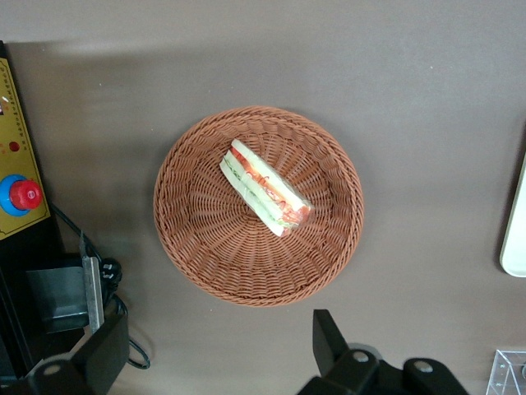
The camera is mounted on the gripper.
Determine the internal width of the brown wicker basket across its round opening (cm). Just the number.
27.1
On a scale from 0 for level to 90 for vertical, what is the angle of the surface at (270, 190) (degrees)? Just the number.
46
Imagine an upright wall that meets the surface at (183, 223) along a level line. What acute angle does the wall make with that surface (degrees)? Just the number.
33
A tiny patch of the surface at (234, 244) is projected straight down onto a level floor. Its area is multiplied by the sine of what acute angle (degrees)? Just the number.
87
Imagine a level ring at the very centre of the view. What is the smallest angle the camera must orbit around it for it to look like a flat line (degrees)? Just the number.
73
